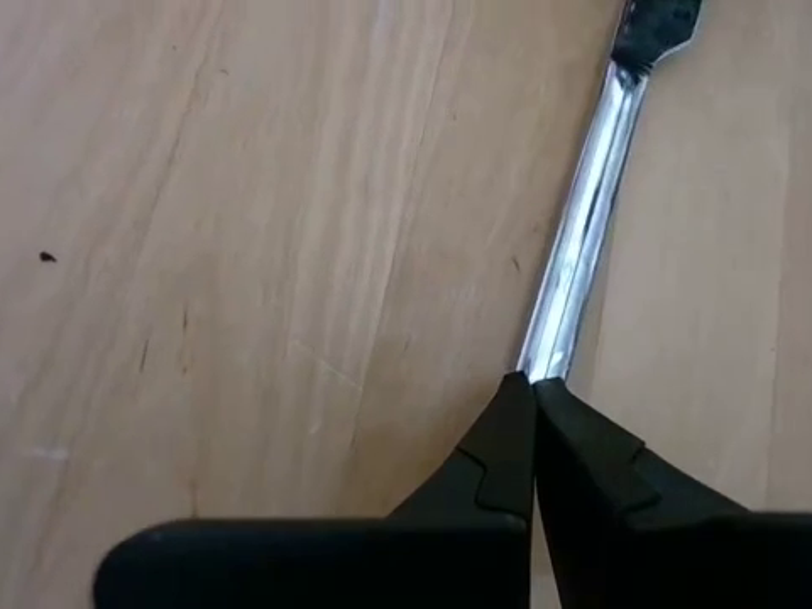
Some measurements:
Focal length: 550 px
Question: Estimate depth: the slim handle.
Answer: 95 mm.

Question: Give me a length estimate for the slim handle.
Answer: 61 mm.

